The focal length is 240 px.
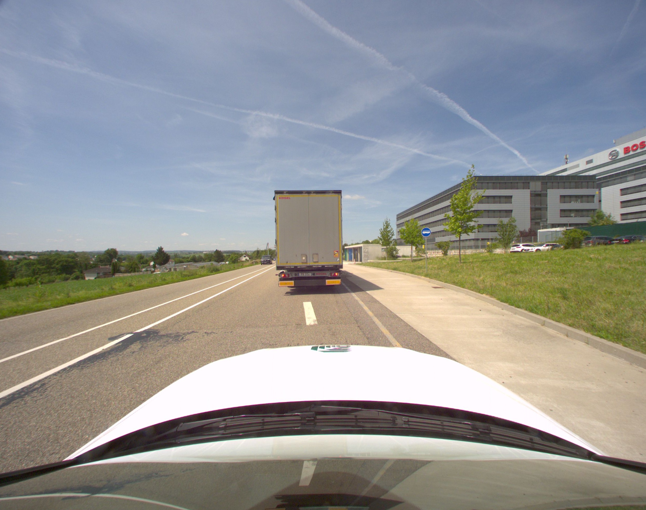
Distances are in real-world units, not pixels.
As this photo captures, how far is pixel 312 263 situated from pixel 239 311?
3.22m

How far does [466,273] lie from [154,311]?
13067 millimetres

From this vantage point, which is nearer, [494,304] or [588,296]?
[588,296]

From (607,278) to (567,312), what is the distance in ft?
12.3

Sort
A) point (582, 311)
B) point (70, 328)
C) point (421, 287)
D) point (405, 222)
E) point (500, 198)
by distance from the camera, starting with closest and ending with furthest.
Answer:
point (582, 311)
point (70, 328)
point (421, 287)
point (405, 222)
point (500, 198)

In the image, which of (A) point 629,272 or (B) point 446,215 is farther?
(B) point 446,215

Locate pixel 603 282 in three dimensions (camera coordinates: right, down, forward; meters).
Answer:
(7.62, 0.78, 6.67)

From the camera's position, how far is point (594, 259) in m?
11.5

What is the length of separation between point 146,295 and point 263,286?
504cm

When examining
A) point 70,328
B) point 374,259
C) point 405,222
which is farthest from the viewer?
point 374,259

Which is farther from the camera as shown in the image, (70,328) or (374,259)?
(374,259)

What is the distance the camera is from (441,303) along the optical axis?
23.8 ft

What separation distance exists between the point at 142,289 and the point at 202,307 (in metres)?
8.59

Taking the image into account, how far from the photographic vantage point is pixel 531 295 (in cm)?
624

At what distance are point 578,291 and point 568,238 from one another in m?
25.7

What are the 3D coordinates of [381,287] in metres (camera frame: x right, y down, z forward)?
(2.42, 1.50, 10.81)

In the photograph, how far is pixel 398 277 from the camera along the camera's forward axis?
15.4 m

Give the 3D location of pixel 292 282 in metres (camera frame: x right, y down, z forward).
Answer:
(-1.30, 1.08, 9.14)

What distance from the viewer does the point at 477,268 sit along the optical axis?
1307cm

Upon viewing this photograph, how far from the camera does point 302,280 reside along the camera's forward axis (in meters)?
10.2

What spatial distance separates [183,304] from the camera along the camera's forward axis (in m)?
7.97

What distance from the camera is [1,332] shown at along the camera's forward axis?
5.50 meters

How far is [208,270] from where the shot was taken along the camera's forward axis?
2886 centimetres
